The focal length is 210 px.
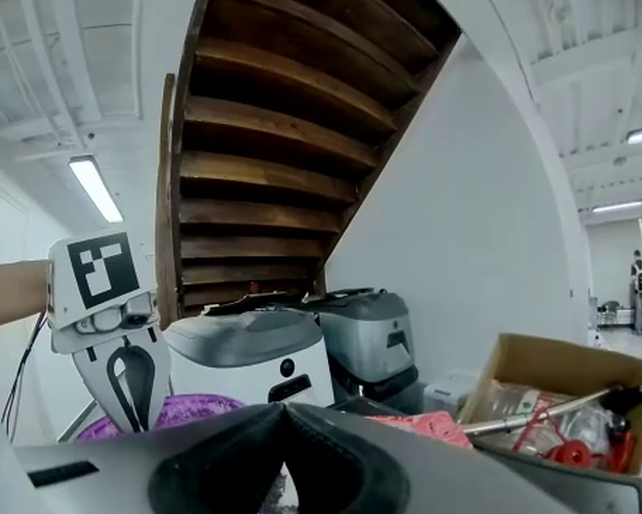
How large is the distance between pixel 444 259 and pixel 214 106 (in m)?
1.38

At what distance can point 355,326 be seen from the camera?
96.2 cm

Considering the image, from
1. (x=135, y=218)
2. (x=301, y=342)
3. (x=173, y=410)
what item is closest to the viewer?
(x=173, y=410)

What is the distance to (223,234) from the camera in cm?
139.6

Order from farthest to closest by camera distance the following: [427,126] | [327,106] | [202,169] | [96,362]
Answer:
[427,126]
[327,106]
[202,169]
[96,362]

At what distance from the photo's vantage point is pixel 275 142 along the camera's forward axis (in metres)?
1.08

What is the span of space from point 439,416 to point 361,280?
130.6 centimetres

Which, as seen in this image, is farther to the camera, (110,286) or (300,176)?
(300,176)

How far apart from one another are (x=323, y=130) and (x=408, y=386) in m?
1.51

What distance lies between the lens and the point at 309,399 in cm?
55.3

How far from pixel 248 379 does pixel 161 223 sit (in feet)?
4.92

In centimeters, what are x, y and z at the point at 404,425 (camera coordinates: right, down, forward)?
(15.5, 27.6, 28.6)

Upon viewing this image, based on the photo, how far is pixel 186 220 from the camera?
1.07 meters

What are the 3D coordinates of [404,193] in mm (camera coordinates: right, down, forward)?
(524, -403, 1334)

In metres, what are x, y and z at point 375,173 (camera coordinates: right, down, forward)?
(0.379, -0.577, 1.481)

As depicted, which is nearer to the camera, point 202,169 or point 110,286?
point 110,286

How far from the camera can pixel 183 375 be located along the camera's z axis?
438mm

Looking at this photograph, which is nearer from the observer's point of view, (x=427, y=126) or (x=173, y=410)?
(x=173, y=410)

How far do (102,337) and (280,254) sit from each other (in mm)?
1543

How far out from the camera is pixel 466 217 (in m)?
1.05

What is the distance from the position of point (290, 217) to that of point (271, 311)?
1.01 meters

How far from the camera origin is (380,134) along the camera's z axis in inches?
52.75

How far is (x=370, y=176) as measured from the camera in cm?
150.5
